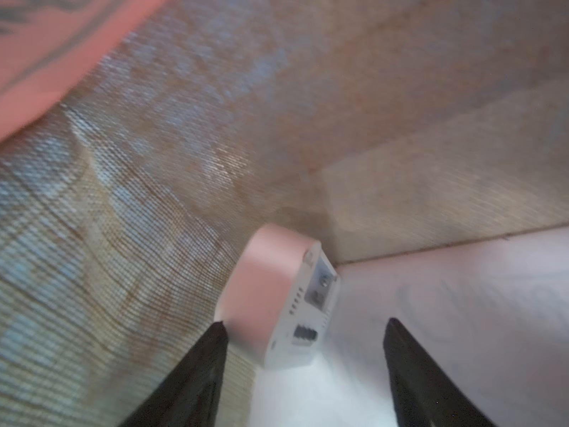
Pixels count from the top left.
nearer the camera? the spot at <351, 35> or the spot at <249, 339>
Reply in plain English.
The spot at <351, 35> and the spot at <249, 339> differ in depth, and the closer of them is the spot at <351, 35>.
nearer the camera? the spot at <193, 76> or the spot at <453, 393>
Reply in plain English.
The spot at <193, 76> and the spot at <453, 393> differ in depth, and the closer of them is the spot at <453, 393>.
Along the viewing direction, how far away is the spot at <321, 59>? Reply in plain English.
The spot at <321, 59> appears at a camera distance of 7.7 cm.
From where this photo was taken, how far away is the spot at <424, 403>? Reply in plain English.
The spot at <424, 403> appears at a camera distance of 6.6 cm.
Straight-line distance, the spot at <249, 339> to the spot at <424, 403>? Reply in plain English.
The 3D distance between the spot at <249, 339> and the spot at <424, 403> comes to 6.1 cm.
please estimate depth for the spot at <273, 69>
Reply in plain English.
The spot at <273, 69> is at a depth of 8.1 cm.
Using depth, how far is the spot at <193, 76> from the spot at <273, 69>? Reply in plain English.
Measured point to point, the spot at <193, 76> and the spot at <273, 69> are 2.9 cm apart.
